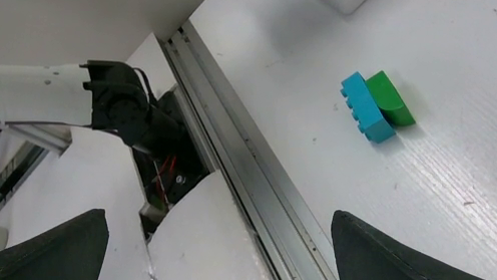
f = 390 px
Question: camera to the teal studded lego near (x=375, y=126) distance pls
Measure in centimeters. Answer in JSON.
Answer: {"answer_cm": 34.6}

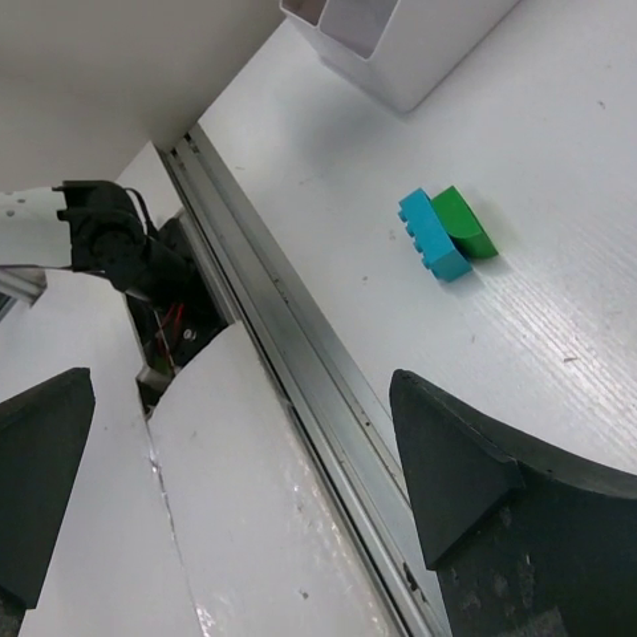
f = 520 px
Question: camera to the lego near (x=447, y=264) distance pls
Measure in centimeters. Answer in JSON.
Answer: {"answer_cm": 35.0}

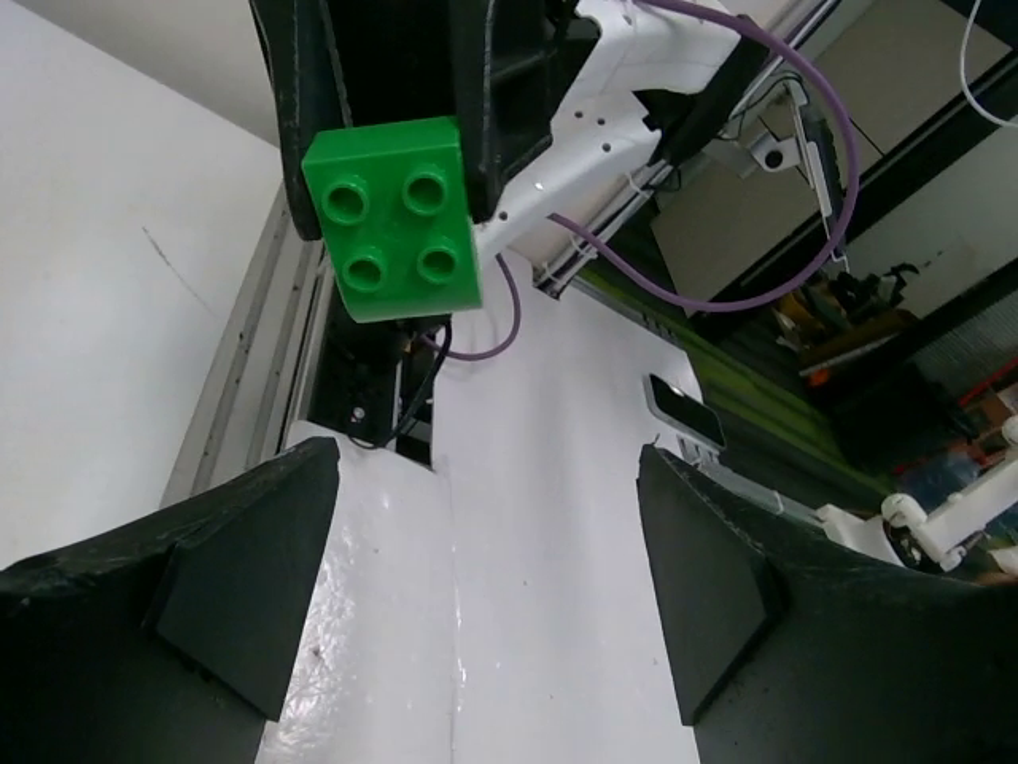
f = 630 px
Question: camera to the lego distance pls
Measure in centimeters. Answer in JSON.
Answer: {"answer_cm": 12.5}

